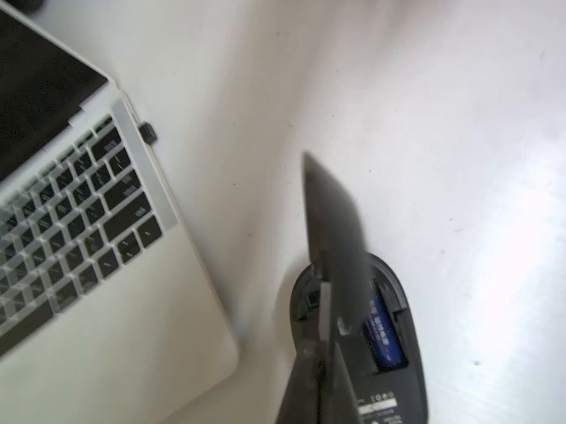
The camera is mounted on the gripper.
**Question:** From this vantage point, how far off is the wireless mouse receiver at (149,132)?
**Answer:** 21.8 centimeters

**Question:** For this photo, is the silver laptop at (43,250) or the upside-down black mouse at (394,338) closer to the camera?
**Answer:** the upside-down black mouse

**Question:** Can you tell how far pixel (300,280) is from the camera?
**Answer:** 15.0 centimeters

